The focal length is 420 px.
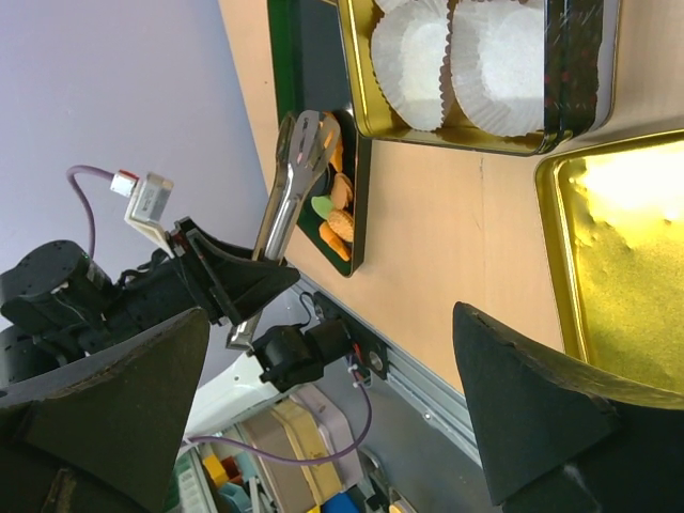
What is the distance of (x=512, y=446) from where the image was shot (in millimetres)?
96

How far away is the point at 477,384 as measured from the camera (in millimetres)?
121

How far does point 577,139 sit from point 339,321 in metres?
0.465

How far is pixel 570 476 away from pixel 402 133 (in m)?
0.285

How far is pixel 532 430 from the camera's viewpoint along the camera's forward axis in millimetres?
85

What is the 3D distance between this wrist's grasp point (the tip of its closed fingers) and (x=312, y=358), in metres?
0.472

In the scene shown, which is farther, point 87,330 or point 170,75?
point 170,75

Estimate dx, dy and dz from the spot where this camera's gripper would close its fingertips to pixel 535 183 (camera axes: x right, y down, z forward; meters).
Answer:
(0.125, -0.067, 0.112)

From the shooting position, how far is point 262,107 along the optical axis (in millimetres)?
638

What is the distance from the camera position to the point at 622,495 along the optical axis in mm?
62

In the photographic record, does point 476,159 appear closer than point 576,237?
No

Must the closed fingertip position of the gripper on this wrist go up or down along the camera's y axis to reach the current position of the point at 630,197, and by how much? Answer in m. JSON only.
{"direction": "up", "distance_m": 0.053}

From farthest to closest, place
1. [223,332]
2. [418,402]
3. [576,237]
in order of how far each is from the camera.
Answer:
[223,332] → [418,402] → [576,237]

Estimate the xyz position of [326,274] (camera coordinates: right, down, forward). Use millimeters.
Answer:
(-28, 23, 671)

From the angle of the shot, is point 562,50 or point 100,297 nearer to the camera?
point 562,50

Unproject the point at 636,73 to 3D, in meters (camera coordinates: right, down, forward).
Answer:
(0.144, -0.092, 0.206)

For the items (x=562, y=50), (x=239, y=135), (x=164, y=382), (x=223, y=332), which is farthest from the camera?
(x=223, y=332)

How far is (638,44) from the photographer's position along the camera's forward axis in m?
0.201

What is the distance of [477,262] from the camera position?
1.172ft

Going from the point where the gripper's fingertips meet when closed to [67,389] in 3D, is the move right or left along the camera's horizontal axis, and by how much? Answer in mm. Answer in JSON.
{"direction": "left", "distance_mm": 46}

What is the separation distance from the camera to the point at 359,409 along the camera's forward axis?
77.6 centimetres

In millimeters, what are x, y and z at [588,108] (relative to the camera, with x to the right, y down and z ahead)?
(122, -76, 209)

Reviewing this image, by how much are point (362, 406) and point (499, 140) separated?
23.79 inches

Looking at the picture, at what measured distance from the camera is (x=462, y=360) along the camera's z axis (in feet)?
0.445

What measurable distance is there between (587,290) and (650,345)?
0.046m

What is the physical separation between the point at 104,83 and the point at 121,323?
1.441 feet

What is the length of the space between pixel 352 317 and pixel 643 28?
1.653 feet
